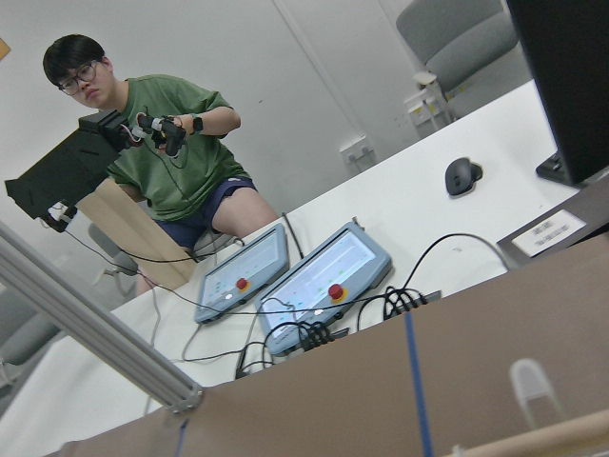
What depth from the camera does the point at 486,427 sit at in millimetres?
439

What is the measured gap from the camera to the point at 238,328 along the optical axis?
1020mm

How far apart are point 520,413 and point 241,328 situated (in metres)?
0.687

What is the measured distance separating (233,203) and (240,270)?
556 millimetres

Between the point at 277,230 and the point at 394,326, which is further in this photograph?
the point at 277,230

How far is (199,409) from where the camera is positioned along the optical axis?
0.803m

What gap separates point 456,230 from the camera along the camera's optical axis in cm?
79.8

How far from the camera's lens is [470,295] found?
551mm

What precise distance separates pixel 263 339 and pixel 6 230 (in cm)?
50.6

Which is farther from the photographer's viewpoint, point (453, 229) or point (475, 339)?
point (453, 229)

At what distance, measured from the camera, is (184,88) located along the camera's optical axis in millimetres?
1709

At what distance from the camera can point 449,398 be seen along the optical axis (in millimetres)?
489

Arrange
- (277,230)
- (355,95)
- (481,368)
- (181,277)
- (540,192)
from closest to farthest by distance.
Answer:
(481,368) → (540,192) → (277,230) → (181,277) → (355,95)

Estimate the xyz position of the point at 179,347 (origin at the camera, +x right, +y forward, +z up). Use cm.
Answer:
(-32.6, 113.5, -31.2)

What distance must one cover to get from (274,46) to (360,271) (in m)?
1.764

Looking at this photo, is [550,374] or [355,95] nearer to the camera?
[550,374]

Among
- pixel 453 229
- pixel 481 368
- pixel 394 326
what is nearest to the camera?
pixel 481 368

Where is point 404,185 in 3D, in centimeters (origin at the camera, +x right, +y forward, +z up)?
(22.7, 100.5, 9.6)

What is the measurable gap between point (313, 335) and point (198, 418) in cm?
25.7

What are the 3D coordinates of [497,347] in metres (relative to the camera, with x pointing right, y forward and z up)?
(0.210, 0.481, -0.132)

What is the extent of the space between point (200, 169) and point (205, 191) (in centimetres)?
8.6

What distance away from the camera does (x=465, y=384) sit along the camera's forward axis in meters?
0.485

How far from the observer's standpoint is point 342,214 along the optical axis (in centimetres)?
115.3
